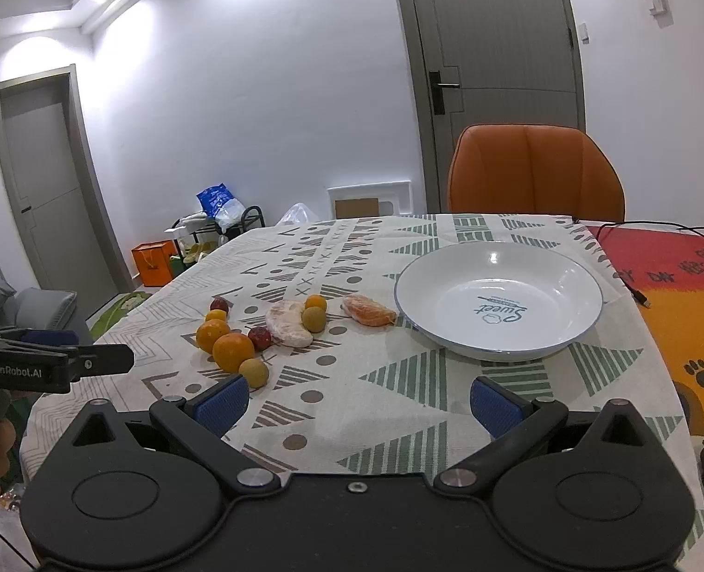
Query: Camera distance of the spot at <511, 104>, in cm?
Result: approximately 140.8 centimetres
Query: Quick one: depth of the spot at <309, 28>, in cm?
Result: approximately 145.3 centimetres
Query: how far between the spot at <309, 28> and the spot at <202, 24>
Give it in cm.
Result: approximately 73.3 centimetres
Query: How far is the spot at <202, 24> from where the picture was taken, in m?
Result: approximately 1.523 metres
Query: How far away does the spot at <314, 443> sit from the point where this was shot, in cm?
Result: approximately 22.8 centimetres
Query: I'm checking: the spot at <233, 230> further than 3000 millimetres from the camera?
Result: nope
